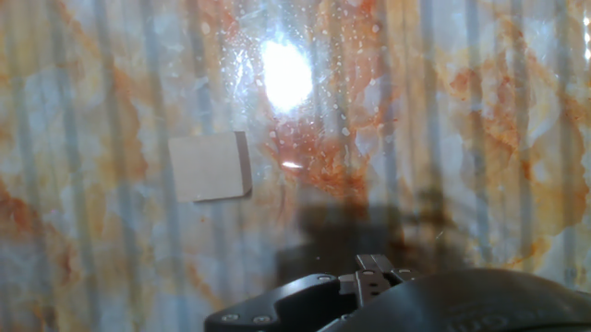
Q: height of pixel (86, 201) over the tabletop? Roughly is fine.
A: 0 cm
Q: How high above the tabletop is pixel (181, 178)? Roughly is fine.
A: 6 cm
